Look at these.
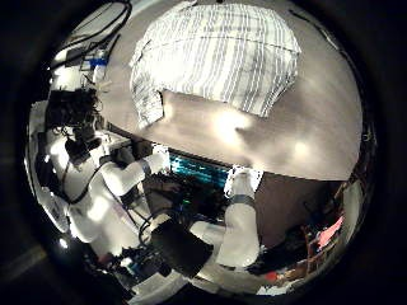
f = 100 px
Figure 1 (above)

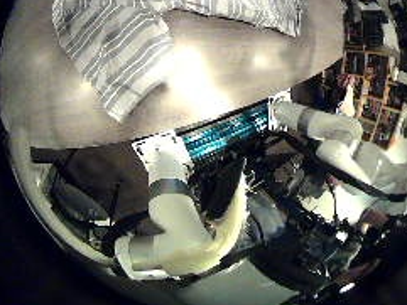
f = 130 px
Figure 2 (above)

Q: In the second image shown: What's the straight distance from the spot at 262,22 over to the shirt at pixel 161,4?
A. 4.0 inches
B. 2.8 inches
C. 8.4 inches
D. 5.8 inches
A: C.
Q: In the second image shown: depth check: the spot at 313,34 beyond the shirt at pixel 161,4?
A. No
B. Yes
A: B.
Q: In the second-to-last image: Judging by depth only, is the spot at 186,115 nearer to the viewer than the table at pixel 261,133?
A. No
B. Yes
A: A.
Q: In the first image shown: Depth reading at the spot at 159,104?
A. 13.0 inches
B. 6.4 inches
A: A.
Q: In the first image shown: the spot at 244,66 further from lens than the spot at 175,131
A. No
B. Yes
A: A.
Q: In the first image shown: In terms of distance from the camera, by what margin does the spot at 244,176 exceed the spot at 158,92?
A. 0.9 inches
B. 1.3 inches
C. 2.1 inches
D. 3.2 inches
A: C.
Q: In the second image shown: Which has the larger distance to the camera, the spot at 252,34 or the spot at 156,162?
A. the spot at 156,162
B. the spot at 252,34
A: A.
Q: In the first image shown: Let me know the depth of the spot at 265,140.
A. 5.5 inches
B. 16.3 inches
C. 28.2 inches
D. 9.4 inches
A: D.
